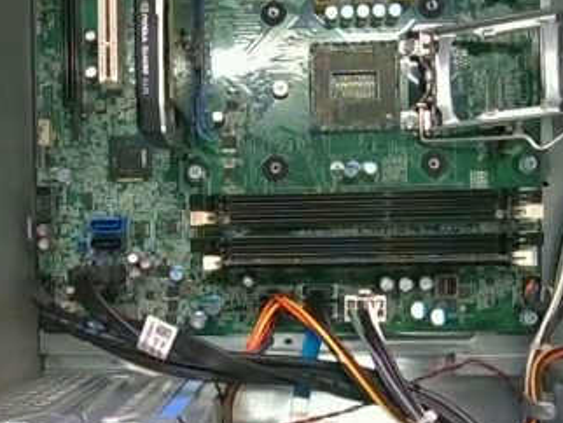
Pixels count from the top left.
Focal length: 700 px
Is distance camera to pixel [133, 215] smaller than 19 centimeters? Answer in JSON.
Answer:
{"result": false}
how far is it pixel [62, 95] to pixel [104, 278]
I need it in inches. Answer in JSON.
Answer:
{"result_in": 3.7}
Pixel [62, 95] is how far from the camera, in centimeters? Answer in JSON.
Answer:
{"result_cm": 34.4}
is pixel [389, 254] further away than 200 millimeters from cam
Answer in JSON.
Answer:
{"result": true}
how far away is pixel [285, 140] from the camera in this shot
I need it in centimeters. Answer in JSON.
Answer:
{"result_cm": 34.5}
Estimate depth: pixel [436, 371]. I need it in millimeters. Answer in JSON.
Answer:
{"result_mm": 342}
